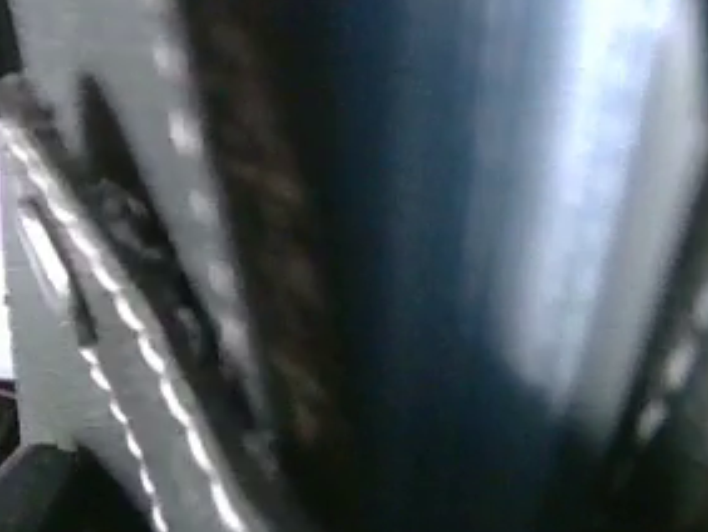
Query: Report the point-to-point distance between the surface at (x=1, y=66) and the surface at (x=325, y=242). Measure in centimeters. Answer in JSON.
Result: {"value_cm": 4.0}
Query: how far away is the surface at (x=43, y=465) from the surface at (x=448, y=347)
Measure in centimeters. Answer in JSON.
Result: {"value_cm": 4.1}
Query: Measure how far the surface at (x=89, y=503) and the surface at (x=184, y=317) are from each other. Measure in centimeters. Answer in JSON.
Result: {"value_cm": 3.3}
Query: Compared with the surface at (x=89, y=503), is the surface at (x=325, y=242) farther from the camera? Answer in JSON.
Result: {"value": false}
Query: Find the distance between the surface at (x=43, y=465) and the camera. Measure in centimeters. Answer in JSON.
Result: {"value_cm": 8.5}
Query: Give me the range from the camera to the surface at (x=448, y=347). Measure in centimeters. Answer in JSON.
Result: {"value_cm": 6.5}
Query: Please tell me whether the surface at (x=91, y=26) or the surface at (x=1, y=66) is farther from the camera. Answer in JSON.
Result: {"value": "surface at (x=1, y=66)"}
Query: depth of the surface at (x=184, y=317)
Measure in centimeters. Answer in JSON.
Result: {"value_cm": 6.8}
